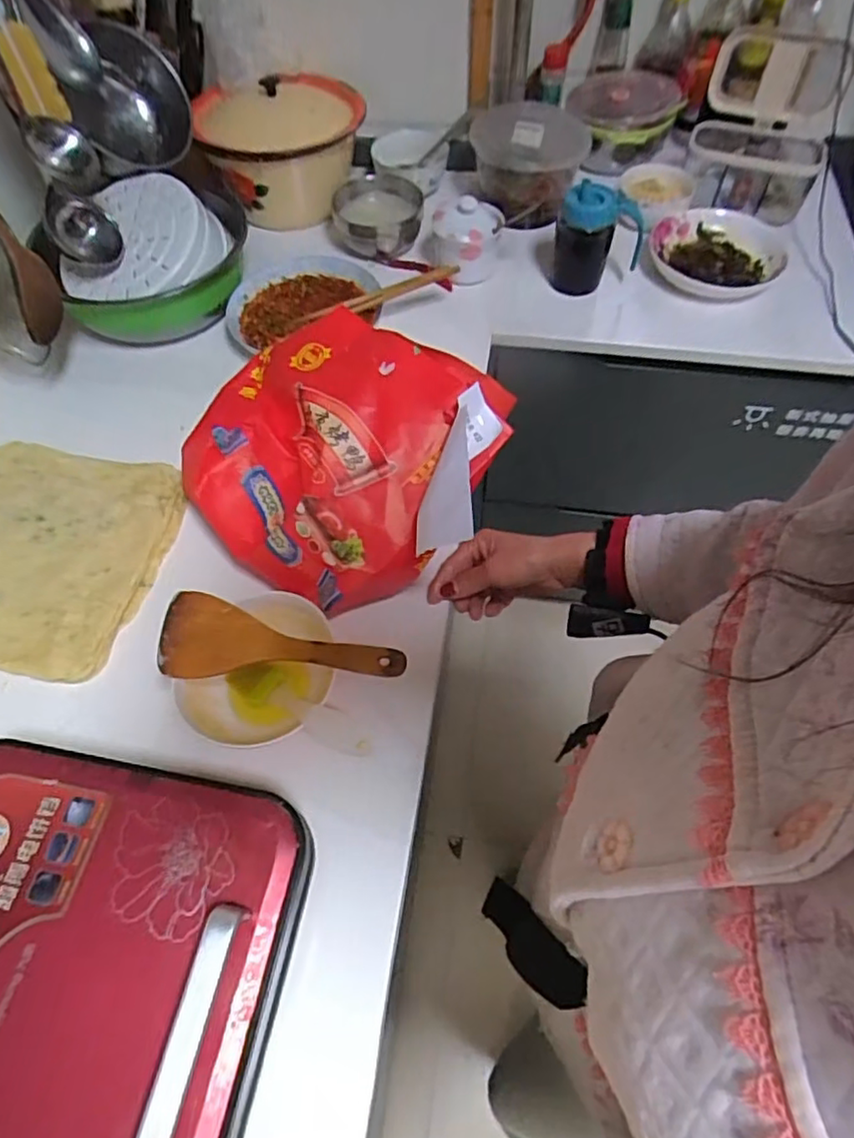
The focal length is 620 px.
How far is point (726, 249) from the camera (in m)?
0.839
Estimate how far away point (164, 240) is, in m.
0.747
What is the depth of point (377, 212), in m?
0.875
